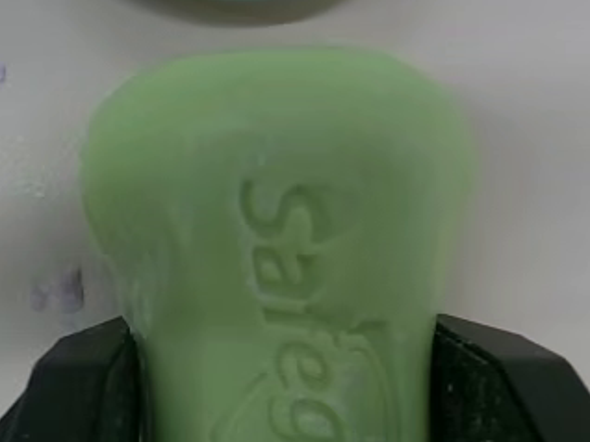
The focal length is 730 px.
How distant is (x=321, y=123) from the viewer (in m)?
0.08

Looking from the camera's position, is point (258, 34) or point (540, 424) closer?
point (540, 424)

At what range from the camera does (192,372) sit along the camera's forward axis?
8.3 cm

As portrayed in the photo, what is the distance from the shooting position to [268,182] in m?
0.08

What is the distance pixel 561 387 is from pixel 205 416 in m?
0.04

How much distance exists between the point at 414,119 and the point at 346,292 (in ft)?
0.07

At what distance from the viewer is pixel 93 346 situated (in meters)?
0.08

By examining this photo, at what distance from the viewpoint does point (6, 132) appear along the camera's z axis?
101mm

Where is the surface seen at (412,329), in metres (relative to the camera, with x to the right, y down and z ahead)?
(0.014, 0.013, 0.087)

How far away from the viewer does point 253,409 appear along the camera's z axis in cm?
8.2

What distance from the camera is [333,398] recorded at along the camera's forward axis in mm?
83

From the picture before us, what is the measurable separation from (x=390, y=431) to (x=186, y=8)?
0.07 m

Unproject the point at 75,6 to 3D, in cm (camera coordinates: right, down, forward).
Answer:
(-3.2, -3.1, 10.5)

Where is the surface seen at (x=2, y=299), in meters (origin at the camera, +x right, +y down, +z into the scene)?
(-0.041, 0.011, 0.098)

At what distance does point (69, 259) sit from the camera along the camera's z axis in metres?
0.10

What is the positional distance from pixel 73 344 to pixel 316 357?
28mm

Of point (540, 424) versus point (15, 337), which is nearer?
point (540, 424)

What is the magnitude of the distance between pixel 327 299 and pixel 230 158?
0.02 m

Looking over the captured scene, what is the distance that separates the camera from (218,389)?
82mm

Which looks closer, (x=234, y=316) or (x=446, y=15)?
(x=234, y=316)

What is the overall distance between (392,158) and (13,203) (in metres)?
0.05
